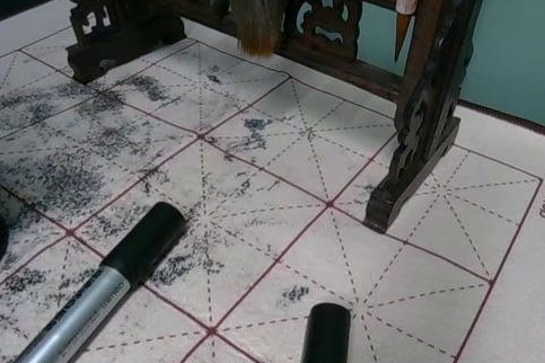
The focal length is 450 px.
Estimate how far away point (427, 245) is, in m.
0.239
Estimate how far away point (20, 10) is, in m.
0.384
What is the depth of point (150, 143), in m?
0.280
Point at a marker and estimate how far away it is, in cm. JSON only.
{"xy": [129, 263], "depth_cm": 20.5}
